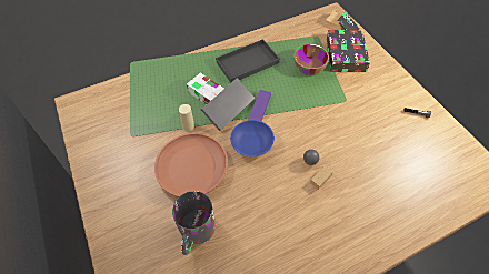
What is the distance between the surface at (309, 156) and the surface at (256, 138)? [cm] 15.3
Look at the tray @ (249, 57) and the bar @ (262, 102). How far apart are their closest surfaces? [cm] 6.9
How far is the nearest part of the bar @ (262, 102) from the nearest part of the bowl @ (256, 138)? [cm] 1.0
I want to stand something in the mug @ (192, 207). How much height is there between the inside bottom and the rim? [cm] 9.3
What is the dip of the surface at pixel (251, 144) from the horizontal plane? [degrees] 0
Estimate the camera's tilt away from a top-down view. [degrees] 33
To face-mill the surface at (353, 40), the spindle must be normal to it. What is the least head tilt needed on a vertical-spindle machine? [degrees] 0
